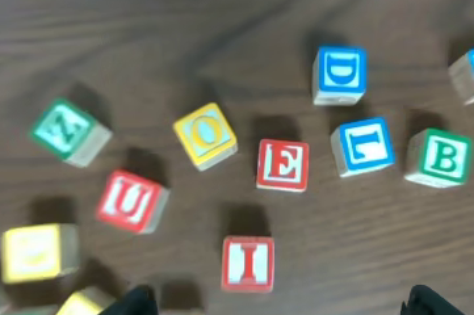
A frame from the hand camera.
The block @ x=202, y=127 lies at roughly 26.0 centimeters from the camera.
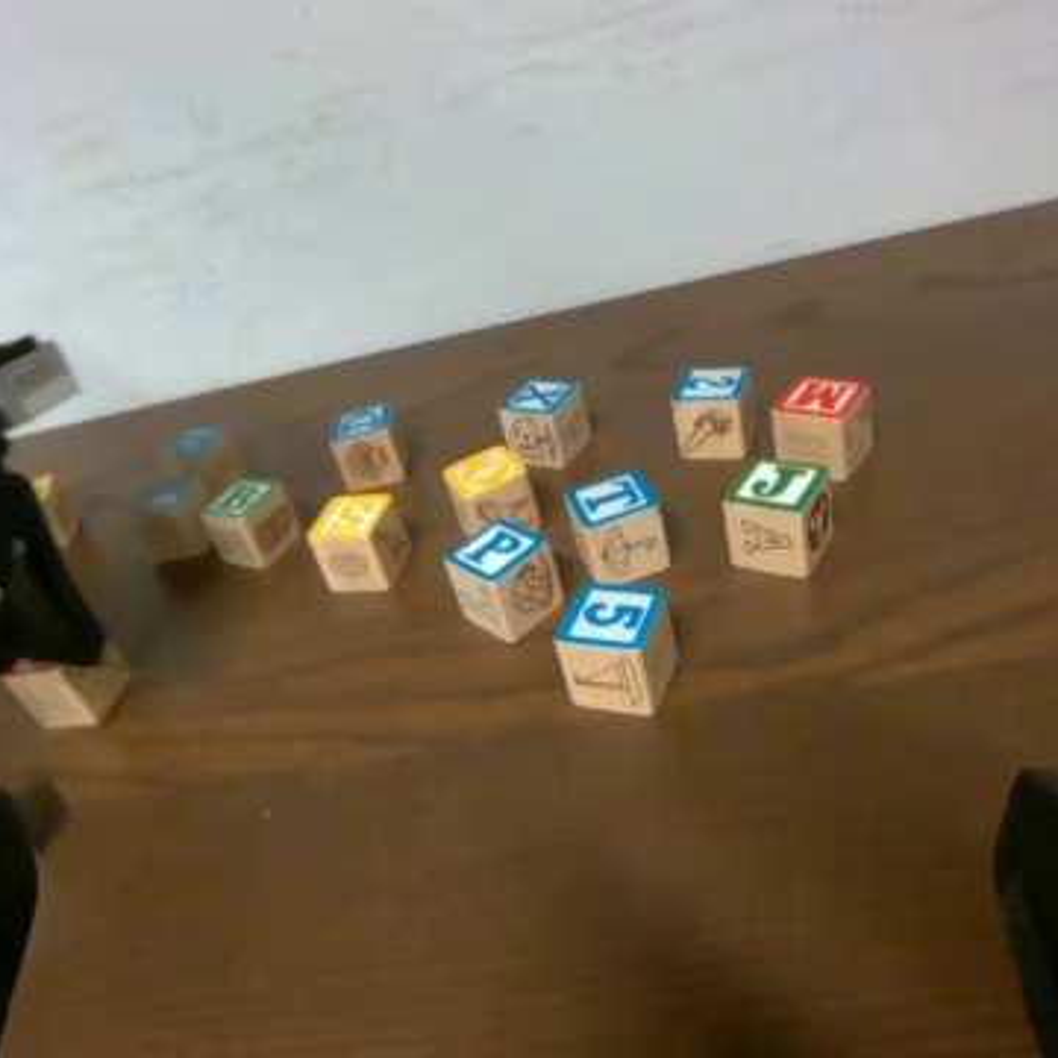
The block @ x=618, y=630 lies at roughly 30.3 centimeters from the camera.
